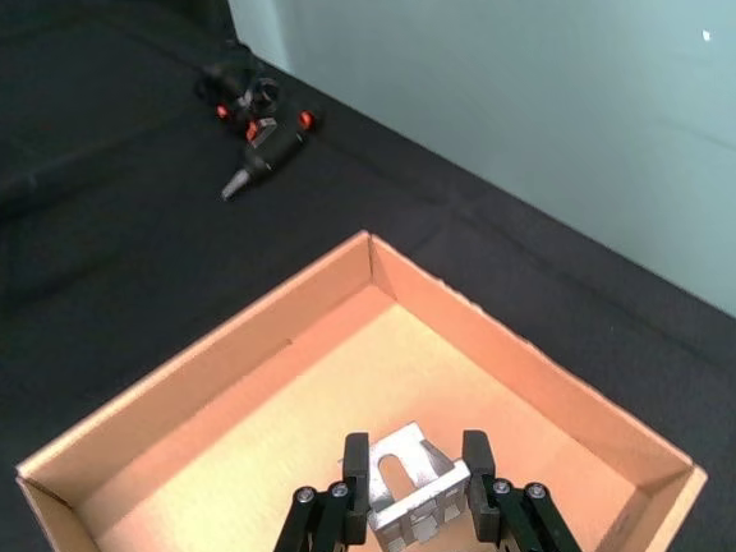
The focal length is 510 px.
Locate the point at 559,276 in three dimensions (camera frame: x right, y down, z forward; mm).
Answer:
(122, 0, 320)

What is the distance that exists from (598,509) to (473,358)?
3.65 inches

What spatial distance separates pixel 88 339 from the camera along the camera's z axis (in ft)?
0.981

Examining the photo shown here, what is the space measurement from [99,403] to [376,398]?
0.149 m

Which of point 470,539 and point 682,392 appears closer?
point 470,539

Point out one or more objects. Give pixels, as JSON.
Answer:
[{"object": "slotted silver angle iron", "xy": [410, 484]}]

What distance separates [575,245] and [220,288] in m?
0.236

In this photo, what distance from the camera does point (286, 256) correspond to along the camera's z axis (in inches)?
13.39

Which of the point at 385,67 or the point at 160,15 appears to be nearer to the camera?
the point at 160,15

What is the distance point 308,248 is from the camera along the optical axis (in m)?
0.344

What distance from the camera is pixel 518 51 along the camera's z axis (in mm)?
609

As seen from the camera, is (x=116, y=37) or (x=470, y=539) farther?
(x=116, y=37)

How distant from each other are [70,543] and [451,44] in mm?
680

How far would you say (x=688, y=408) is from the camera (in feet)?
0.849

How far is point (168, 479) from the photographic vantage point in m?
0.241

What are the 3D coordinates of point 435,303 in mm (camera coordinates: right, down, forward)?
(37, 15, 277)

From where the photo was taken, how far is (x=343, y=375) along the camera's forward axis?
10.86 inches

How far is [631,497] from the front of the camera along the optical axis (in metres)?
0.229
